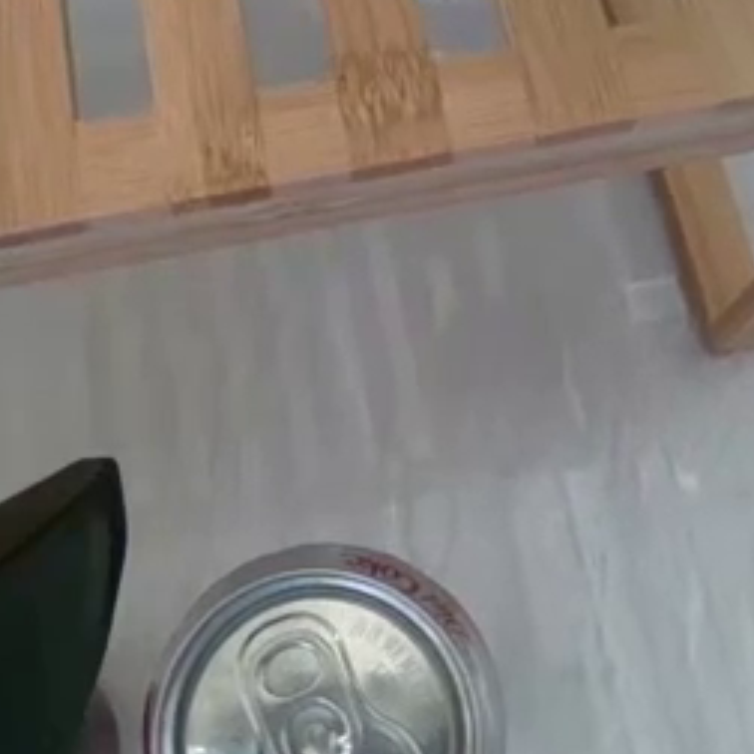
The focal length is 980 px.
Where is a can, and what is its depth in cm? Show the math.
Location: (327, 707)
Endpoints: (148, 716), (501, 716)
Size in pixels = 501 - 148 = 353 px
True size ≈ 5.9 cm
Depth = focal length · true size / size in pixels = 980 · 5.9 / 353 = 16.4 cm
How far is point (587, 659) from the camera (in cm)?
27.2
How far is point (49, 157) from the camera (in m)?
0.142
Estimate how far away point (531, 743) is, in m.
0.265
